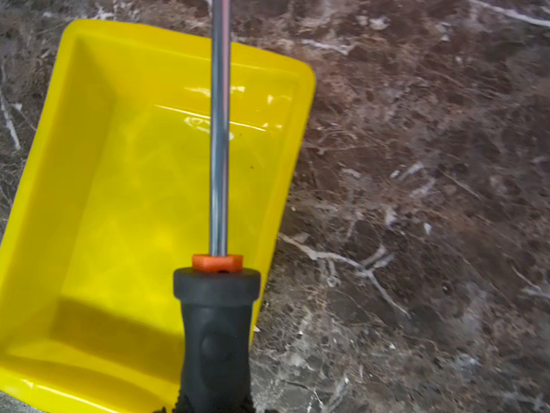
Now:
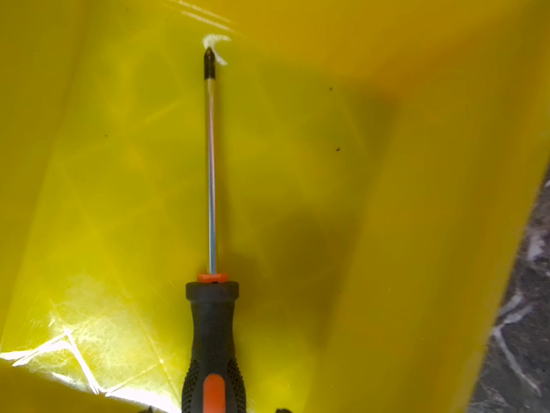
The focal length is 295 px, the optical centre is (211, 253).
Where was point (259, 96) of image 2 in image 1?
[201, 143]
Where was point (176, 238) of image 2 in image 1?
[158, 222]
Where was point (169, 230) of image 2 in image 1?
[154, 218]
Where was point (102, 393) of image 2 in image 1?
[117, 315]
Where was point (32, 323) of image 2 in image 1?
[80, 273]
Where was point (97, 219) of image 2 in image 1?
[116, 214]
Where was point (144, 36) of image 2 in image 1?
[140, 120]
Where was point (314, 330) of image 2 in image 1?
hidden
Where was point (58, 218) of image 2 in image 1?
[96, 215]
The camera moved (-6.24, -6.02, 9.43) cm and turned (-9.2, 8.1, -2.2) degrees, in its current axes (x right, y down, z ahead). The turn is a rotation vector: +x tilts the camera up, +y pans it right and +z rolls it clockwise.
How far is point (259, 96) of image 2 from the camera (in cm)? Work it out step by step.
Match in image 1: (201, 143)
Lens distortion: small, but non-square pixels can throw off triangulation
Estimated depth ≈ 14.0 cm
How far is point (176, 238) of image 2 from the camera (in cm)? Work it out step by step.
Match in image 1: (158, 222)
Lens distortion: small
With the camera's turn undone = (158, 222) rotated by (9.2, -8.1, 2.2) degrees = (113, 168)
Parallax in y = 168 − 238 = -70 px
Pixels from centre = 168 − 253 = -85 px
Depth = (focal length × move down − pixels from centre × move ahead) ÷ parallax = (295 × (-6.02) − (-85) × 9.43) ÷ (-70) = (-1775.9 − (-801.55)) ÷ (-70) = -974.35 ÷ (-70) = 13.9 cm
